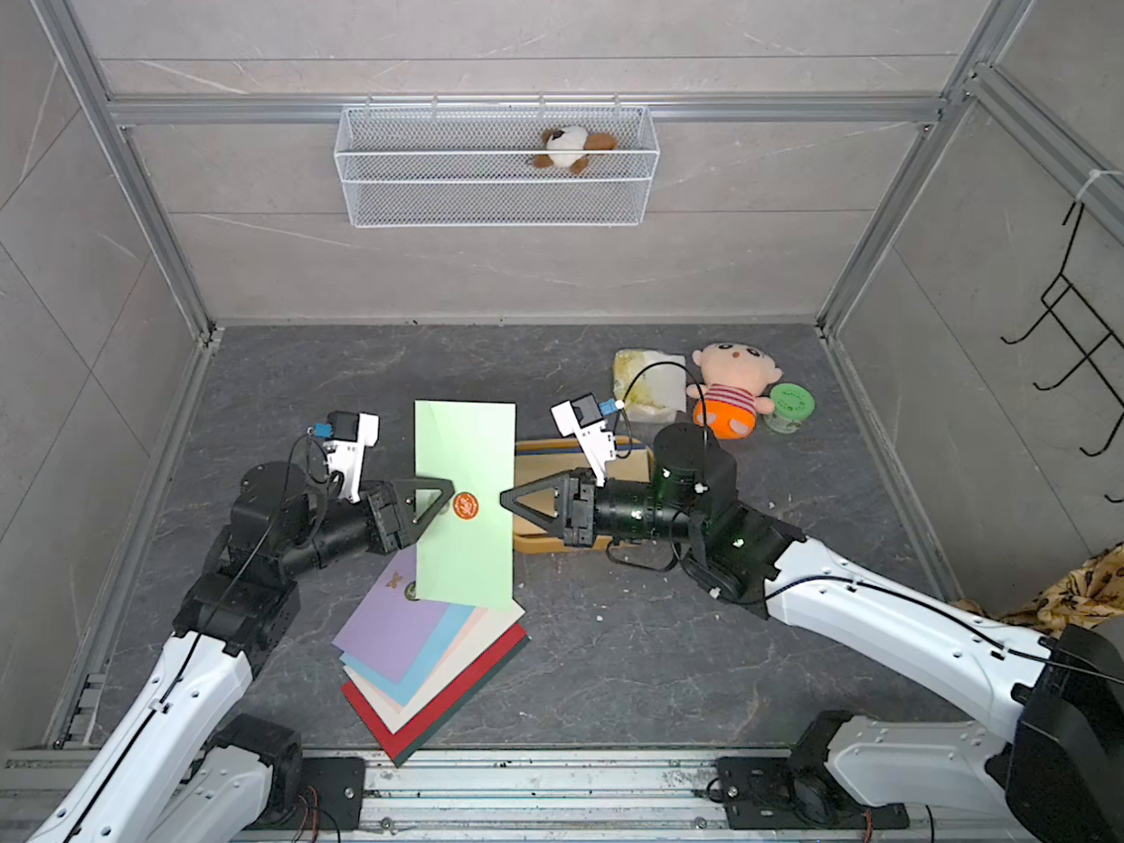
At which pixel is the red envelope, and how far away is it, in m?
(401, 744), 0.779 m
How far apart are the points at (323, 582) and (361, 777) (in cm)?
25.2
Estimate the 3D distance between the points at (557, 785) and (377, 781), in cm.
20.8
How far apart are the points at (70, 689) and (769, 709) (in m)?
0.904
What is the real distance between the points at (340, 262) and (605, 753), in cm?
85.6
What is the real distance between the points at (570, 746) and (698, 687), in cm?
17.8
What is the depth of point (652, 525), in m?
0.624
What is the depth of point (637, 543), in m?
0.659
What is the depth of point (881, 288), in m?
1.173
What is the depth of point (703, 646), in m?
0.860
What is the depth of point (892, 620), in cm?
48.8
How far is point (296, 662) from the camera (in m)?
0.851
